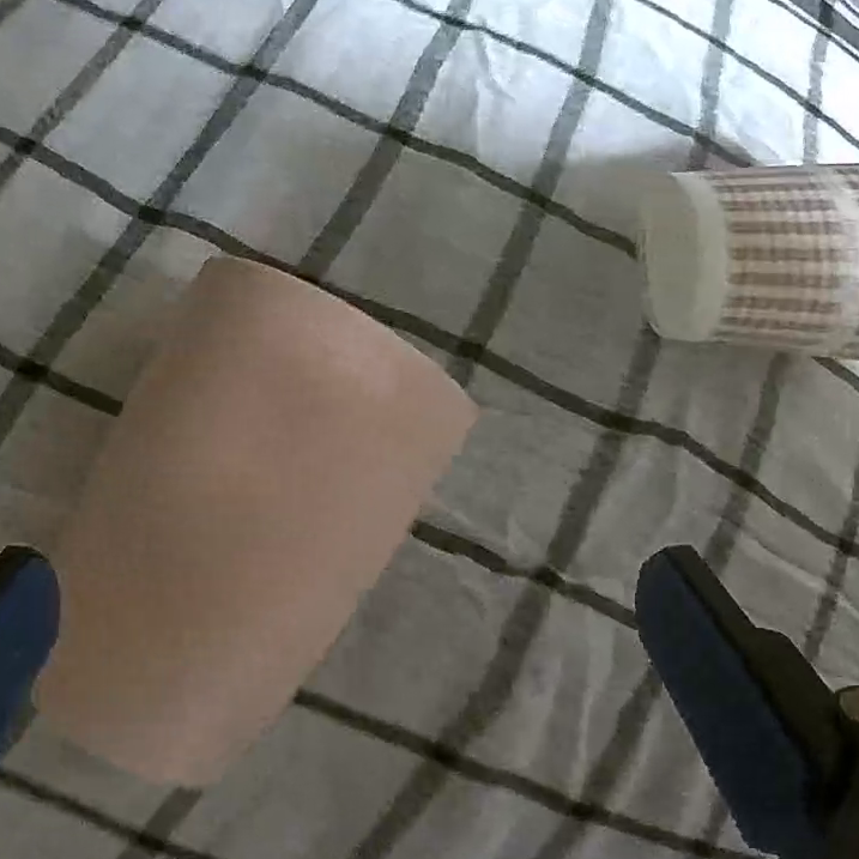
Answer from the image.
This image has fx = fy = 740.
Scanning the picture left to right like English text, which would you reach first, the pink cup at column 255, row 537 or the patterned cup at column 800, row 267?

the pink cup

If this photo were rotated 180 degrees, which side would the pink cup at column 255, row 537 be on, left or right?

right

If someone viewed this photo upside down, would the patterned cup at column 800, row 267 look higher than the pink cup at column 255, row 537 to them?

no

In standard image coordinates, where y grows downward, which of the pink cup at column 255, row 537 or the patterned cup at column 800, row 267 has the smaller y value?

the patterned cup

